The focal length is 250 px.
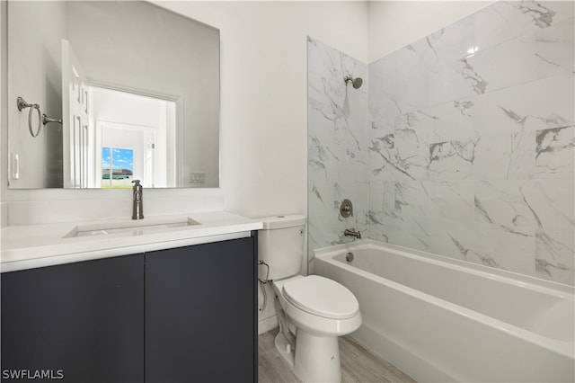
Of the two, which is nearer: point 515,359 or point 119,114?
point 515,359

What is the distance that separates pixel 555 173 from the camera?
1336mm

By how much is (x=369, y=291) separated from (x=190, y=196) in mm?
1234

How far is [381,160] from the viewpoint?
2.19 metres

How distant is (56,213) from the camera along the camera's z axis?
110 centimetres

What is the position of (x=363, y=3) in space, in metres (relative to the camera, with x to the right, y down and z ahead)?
(0.69, -1.70, 2.25)

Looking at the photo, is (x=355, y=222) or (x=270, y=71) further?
(x=355, y=222)

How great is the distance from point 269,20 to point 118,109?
1.16 meters

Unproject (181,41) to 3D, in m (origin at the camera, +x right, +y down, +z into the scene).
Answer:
(-0.60, -0.85, 1.41)

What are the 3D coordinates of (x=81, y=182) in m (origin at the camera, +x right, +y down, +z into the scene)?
(-0.96, -0.04, 1.16)

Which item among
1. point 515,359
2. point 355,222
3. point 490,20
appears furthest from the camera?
point 355,222

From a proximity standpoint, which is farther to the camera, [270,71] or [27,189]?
[270,71]

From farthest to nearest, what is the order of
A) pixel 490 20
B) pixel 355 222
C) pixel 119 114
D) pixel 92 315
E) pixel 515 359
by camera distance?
1. pixel 355 222
2. pixel 490 20
3. pixel 119 114
4. pixel 515 359
5. pixel 92 315

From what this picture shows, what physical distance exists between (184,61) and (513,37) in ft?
6.29

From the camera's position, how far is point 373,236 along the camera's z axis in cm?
228

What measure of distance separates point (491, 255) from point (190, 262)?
5.84 feet

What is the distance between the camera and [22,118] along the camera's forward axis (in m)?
1.03

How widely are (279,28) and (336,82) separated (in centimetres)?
61

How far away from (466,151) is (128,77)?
6.77 feet

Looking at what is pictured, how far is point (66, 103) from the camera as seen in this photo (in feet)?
3.67

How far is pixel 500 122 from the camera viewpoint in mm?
1514

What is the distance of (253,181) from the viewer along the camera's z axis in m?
1.68

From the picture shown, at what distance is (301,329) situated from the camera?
133 centimetres
